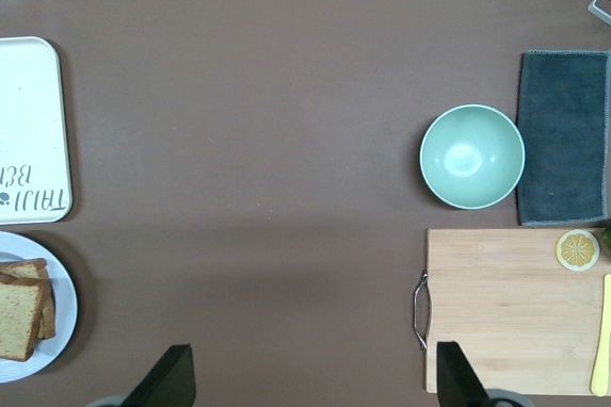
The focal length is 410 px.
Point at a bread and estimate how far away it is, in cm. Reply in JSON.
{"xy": [22, 300], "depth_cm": 56.3}
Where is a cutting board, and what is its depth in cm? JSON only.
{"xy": [523, 314], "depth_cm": 57.6}
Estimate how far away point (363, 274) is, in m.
0.591
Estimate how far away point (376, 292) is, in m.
0.591
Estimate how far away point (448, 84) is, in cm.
57.2
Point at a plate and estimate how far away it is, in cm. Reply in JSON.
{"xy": [17, 247], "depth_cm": 57.7}
